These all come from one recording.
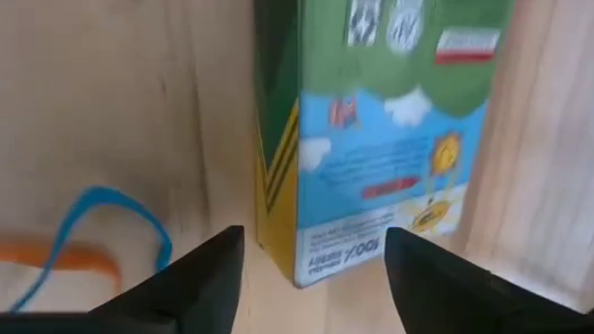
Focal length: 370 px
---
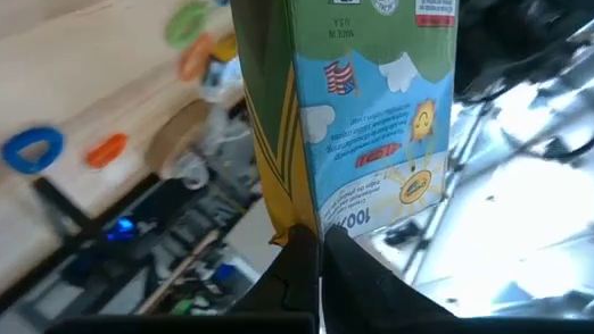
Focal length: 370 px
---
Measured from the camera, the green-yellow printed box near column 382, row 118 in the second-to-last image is 101 millimetres away.
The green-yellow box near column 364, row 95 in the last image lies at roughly 105 millimetres from the camera.
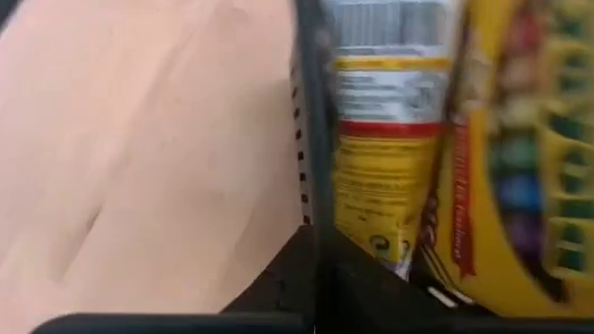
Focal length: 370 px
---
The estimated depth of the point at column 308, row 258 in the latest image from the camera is 81 millimetres.
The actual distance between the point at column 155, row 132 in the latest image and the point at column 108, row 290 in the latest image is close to 55 millimetres.
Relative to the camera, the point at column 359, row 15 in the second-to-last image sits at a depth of 98 millimetres.
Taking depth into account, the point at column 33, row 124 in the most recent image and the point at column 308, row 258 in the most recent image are 104 millimetres apart.
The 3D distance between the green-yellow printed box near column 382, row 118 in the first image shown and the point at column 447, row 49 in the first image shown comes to 28 millimetres.
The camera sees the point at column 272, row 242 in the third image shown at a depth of 132 millimetres.
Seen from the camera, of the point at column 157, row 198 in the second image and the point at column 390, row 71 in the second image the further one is the point at column 157, row 198 in the second image.
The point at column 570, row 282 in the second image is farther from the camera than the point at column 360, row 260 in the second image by 2915 millimetres.
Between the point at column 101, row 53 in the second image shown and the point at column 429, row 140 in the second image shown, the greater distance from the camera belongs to the point at column 101, row 53 in the second image shown.
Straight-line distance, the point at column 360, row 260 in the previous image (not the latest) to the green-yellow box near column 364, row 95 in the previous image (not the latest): 48 millimetres.
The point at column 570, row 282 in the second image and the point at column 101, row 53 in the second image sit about 3739 millimetres from each other.
